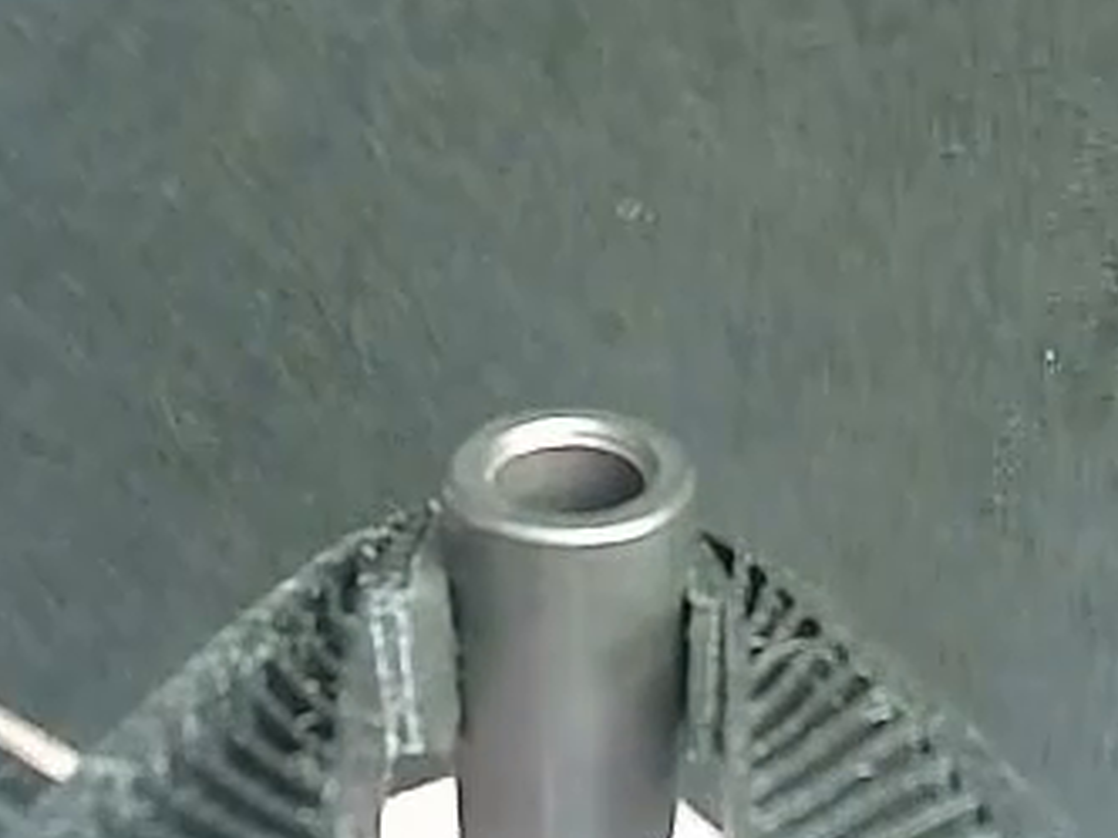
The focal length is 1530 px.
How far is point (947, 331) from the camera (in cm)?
24.2
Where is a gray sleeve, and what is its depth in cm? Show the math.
Position in the image: (557, 701)
Edge pixels: (460, 662), (682, 649)
Apparent size = √((682 − 460)² + (662 − 649)²) = 222 px
Real size ≈ 1.8 cm
Depth = focal length × real size ÷ apparent size = 1530 × 1.8 ÷ 222 = 12.4 cm
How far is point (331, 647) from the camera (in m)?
0.114
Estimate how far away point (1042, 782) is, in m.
0.261
